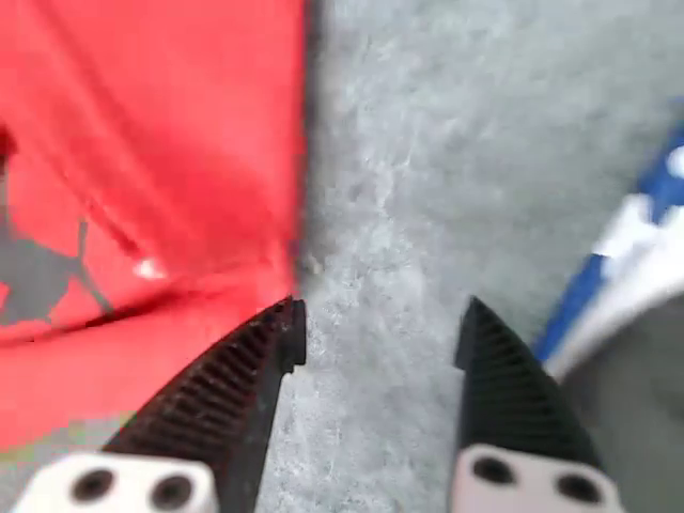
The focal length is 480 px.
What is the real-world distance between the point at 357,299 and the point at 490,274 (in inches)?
1.92

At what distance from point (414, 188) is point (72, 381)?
0.515 feet

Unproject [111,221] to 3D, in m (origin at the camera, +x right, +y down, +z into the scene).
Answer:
(-0.078, -0.010, 0.170)

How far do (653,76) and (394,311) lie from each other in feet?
0.36

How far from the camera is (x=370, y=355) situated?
0.627 ft

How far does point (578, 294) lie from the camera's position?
167 mm

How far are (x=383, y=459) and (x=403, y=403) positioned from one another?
3.2 centimetres

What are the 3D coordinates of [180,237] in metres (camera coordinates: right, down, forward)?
(-0.054, -0.004, 0.170)

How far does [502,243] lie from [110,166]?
13.5 centimetres

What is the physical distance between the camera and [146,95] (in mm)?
154

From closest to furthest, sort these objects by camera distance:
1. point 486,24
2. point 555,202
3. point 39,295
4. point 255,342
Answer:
point 255,342
point 486,24
point 555,202
point 39,295

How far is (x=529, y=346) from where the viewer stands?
0.608 feet

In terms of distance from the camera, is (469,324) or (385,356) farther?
(385,356)

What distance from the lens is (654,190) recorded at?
0.480 ft

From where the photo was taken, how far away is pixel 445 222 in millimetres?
167

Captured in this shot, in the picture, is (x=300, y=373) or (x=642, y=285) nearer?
(x=642, y=285)

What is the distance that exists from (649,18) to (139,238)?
173 millimetres

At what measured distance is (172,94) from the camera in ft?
0.50

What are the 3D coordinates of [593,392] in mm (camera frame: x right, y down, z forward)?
(78, 43, 148)

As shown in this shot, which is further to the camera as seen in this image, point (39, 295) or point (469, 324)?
point (39, 295)

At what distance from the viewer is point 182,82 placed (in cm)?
15.1

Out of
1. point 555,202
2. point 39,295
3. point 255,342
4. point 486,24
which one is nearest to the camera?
point 255,342

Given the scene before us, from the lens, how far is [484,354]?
0.11 m
